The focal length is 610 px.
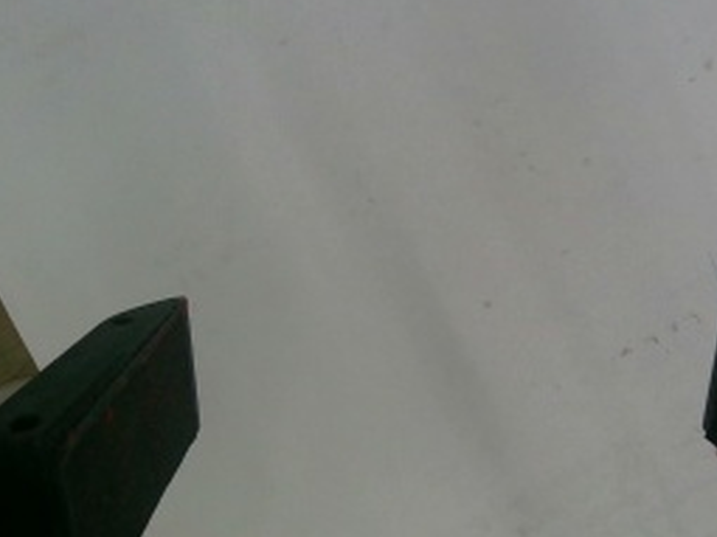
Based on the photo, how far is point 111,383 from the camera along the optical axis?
0.071 m

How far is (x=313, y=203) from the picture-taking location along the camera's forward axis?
231 mm

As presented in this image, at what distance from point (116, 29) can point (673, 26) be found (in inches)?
8.07

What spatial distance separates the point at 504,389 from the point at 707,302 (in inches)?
3.36

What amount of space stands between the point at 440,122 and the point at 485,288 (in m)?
0.064

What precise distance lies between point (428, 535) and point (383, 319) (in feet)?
0.291

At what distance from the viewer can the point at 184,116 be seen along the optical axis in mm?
231

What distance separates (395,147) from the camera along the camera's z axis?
0.229 meters

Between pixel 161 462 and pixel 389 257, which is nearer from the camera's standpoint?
pixel 161 462

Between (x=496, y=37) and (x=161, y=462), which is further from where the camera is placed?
(x=496, y=37)

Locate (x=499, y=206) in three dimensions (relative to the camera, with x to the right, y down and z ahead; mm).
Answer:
(53, -23, 229)

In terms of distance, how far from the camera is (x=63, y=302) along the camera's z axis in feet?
0.778

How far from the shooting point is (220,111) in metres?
0.231

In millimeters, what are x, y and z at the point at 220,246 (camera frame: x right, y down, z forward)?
(-51, -8, 233)

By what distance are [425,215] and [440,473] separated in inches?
3.97

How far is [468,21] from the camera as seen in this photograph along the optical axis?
225 millimetres

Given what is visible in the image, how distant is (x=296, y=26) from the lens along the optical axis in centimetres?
22.8

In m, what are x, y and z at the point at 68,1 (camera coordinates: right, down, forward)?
(-0.105, -0.097, 0.230)

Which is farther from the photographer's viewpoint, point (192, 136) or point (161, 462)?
point (192, 136)

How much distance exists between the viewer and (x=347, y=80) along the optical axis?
228 millimetres

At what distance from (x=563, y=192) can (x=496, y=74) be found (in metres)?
0.051
